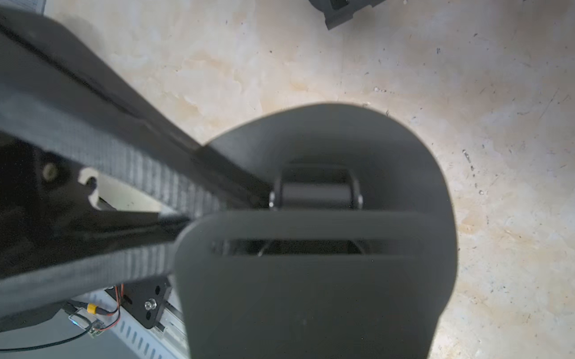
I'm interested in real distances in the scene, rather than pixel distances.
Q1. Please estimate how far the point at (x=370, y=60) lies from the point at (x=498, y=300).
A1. 8.1 inches

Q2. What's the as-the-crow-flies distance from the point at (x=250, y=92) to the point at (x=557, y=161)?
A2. 10.2 inches

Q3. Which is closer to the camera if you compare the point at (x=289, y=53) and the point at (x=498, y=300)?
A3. the point at (x=498, y=300)

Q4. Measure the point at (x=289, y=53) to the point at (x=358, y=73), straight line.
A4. 2.7 inches

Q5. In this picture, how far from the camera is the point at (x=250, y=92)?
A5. 11.9 inches

